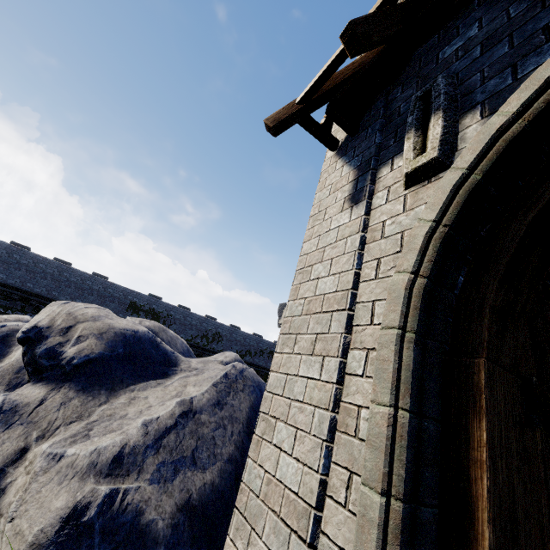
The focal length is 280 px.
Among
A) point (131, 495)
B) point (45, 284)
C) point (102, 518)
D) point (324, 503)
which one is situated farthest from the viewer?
point (45, 284)

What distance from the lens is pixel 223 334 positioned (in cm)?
2530

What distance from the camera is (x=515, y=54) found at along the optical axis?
193 cm

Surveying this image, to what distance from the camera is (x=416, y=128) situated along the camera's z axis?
236 cm

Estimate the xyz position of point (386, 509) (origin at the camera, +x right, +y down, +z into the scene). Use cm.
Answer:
(48, 101, 119)

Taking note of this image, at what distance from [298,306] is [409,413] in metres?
1.56

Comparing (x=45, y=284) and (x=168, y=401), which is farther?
(x=45, y=284)

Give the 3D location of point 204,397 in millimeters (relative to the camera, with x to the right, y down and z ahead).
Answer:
(-894, 1563, 3510)

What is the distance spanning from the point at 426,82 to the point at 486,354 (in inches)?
104

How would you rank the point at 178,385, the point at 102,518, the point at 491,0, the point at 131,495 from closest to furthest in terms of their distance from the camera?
the point at 102,518 < the point at 131,495 < the point at 491,0 < the point at 178,385

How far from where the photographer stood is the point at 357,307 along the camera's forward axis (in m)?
2.18

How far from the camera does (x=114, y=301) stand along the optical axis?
69.7 ft

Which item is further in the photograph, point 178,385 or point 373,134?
point 178,385

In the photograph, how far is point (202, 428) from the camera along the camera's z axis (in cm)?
311

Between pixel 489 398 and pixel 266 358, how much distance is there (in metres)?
27.1

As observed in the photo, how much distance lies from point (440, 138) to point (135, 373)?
4172 mm

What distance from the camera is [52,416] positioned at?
8.62 feet

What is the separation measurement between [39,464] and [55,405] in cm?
66

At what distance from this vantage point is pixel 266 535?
192 centimetres

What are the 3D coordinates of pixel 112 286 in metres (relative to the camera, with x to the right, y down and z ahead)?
(-12.64, 0.90, 21.34)

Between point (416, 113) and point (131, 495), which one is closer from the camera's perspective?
point (131, 495)

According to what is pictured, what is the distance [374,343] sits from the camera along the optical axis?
1.90m

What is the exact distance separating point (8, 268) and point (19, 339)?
2138 centimetres
